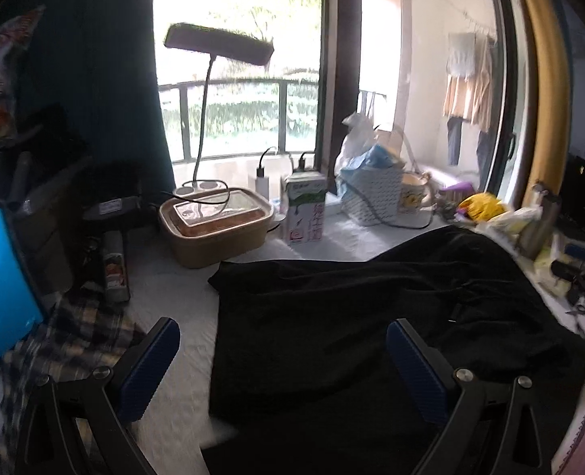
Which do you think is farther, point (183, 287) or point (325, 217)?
point (325, 217)

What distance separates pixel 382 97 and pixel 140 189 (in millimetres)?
2343

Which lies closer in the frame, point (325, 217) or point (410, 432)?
point (410, 432)

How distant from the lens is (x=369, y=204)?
0.439 m

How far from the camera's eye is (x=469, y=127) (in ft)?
4.582

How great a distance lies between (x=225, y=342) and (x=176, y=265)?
15.6 cm

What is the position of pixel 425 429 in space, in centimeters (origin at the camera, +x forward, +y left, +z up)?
(14.3, -11.8, -16.3)

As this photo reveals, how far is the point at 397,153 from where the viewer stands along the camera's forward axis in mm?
420

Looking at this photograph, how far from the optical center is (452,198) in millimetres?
559

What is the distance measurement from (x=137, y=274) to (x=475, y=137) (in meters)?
2.061

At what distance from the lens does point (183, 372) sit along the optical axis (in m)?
0.196

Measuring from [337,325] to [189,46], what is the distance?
1.292 ft

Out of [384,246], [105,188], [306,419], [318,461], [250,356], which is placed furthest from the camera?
[384,246]

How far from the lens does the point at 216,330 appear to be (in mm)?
246

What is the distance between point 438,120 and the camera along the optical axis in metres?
1.852

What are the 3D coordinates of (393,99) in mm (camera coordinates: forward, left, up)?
(1875, -923, 1267)

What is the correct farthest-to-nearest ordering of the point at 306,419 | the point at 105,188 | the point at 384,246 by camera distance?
the point at 384,246 → the point at 105,188 → the point at 306,419

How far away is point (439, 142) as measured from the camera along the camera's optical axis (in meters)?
1.958

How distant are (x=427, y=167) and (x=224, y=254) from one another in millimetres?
2310

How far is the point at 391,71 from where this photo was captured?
175.5 centimetres

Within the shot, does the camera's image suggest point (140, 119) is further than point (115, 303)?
Yes

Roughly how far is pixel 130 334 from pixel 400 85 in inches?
96.11

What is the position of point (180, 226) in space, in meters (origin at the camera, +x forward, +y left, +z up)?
(0.305, 0.149, 0.015)
